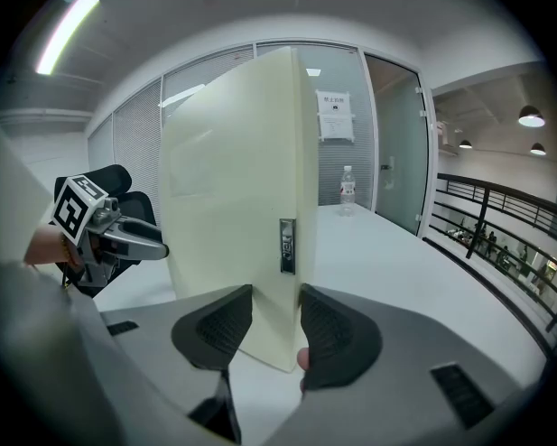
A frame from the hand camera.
Prompt: depth of the white paper notice @ (336, 116)
Response: About 100 cm.

Prompt: Find the pale cream flat box. Give the pixel, then the depth in cm.
Response: (232, 202), 11 cm

Prompt: Tell which is farther away: the point at (210, 235) or the point at (351, 134).
Response: The point at (351, 134).

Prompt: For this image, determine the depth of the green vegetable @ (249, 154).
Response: Not in view.

Prompt: Point to a small dark label.
Response: (288, 246)

